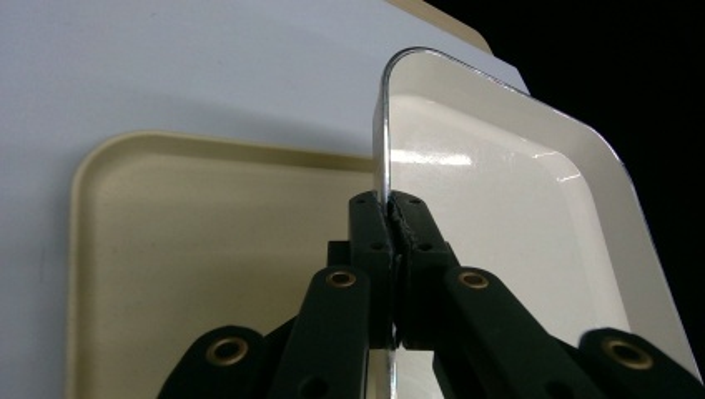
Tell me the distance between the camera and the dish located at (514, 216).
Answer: 16.0 cm.
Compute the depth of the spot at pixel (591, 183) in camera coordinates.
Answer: 18.7 cm.
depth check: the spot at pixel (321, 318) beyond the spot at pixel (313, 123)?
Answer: No.
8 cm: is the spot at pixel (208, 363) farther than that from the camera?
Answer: No.
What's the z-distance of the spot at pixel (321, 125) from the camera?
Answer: 26.1 cm.
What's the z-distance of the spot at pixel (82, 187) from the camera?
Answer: 14.5 cm.
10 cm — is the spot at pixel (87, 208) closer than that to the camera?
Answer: No.
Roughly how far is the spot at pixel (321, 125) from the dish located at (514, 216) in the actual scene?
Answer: 15.1 cm.
